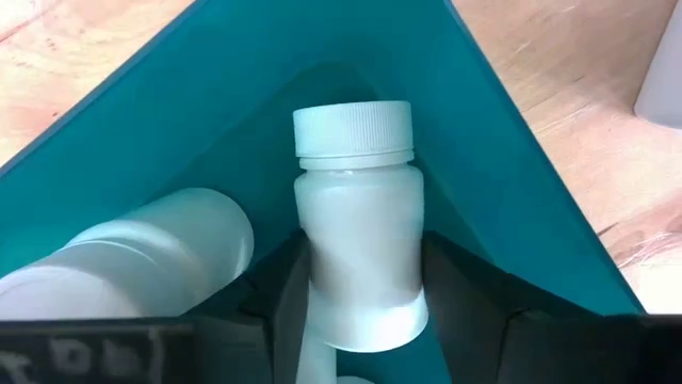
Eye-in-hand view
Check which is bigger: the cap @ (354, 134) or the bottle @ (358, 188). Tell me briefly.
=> The bottle comes out bigger.
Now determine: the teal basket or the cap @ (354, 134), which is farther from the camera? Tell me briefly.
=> It would be the teal basket.
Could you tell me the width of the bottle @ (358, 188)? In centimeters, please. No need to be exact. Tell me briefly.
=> Roughly 3 cm.
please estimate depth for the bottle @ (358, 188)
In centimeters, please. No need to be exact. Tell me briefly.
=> Its depth is about 9 cm.
